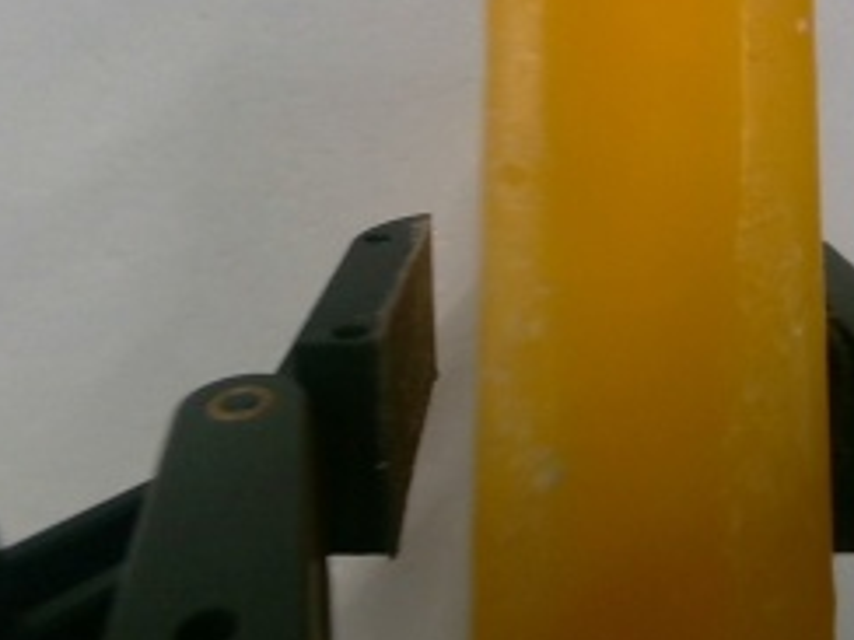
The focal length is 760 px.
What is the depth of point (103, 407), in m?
0.127
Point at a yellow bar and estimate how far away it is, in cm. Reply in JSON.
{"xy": [656, 599], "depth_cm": 6.8}
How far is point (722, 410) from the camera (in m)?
0.071
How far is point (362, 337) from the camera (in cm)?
7.9
